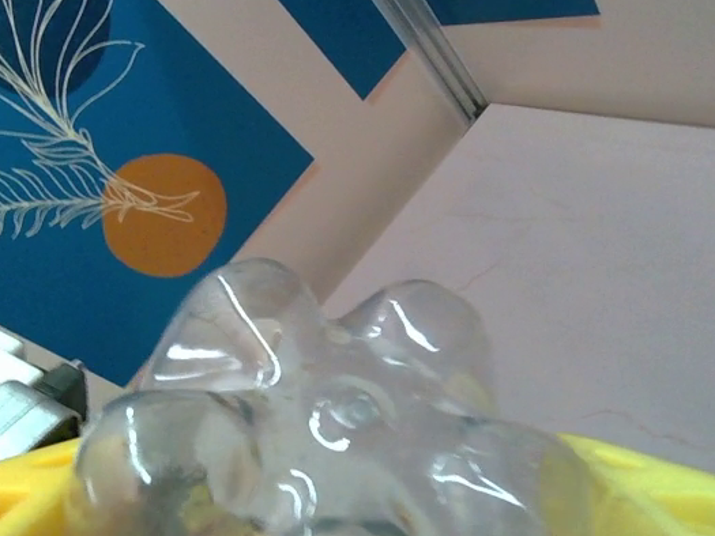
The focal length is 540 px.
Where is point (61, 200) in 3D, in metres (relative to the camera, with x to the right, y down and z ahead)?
(-0.346, -0.079, 0.606)

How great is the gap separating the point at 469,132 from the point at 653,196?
306 millimetres

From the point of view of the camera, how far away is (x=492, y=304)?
1.924 feet

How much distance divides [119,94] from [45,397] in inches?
21.73

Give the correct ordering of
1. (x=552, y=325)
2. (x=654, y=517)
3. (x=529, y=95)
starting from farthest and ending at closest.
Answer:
(x=529, y=95) → (x=552, y=325) → (x=654, y=517)

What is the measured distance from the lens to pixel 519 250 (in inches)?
23.82

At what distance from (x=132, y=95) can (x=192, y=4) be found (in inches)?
4.99

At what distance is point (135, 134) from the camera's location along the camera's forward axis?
2.043 ft

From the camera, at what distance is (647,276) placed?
0.50 metres

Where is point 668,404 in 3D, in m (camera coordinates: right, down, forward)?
(0.242, 0.107, 0.426)

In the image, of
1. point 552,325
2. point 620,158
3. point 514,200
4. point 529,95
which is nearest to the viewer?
point 552,325

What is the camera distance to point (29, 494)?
67mm

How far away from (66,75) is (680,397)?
0.67m

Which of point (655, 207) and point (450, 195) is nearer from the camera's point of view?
point (655, 207)

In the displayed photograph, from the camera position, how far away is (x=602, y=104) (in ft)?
2.11

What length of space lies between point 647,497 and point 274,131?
689 mm

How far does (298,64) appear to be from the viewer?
0.69 meters

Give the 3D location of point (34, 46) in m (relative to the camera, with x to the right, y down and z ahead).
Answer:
(-0.342, -0.235, 0.546)

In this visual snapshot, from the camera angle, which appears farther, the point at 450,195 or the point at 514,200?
the point at 450,195

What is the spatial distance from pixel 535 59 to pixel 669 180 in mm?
226

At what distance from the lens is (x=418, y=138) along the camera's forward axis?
0.83 metres

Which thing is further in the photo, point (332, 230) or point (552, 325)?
point (332, 230)

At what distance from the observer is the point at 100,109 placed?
59.6cm
